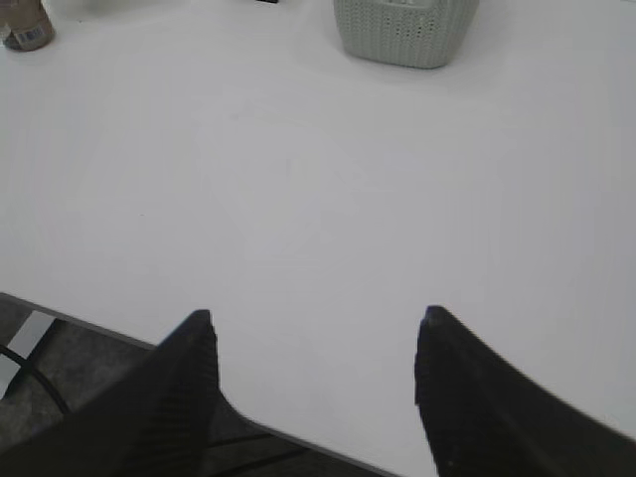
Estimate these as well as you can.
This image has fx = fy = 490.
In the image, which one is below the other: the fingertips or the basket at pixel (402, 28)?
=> the fingertips
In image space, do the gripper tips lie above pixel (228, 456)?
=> yes
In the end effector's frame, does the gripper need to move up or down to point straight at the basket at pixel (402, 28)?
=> up
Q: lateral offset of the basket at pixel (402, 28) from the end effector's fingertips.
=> right: 9.4cm
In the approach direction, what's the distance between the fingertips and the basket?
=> 41.3cm
